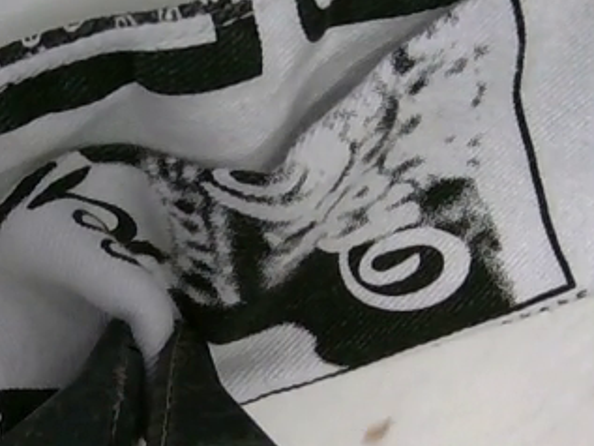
point (34, 278)/point (570, 285) closer to camera - Point (34, 278)
depth of point (132, 415) - 9.4 cm
point (506, 197) depth - 14.6 cm
point (59, 192) depth estimate - 13.0 cm
point (445, 201) z distance from camera - 14.4 cm
Distance (point (506, 197), point (445, 201)) - 1.2 cm
